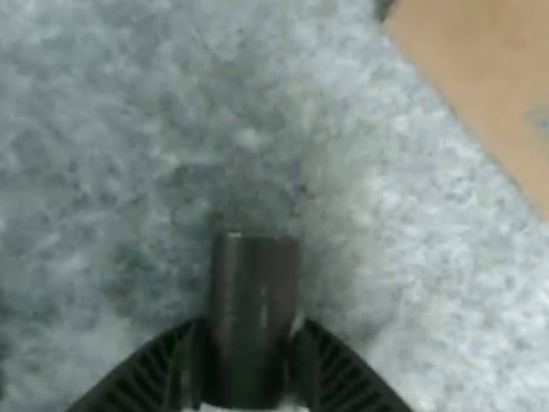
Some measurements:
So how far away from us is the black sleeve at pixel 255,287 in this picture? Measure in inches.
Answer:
4.3 inches
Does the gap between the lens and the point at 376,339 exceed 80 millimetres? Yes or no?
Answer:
yes
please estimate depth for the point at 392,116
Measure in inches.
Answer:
5.1 inches
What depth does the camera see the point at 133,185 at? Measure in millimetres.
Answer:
123 millimetres
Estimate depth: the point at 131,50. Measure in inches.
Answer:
4.9 inches
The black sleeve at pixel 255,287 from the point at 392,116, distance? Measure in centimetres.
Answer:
5.1 centimetres
